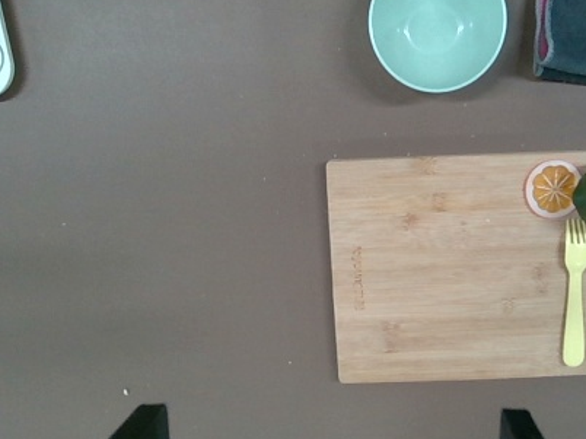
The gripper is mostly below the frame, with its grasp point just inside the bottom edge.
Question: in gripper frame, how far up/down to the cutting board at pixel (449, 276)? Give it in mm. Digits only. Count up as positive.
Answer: -48

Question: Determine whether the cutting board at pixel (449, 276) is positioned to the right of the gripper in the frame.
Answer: Yes

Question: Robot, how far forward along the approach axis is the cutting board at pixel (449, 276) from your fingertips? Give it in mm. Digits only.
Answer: 408

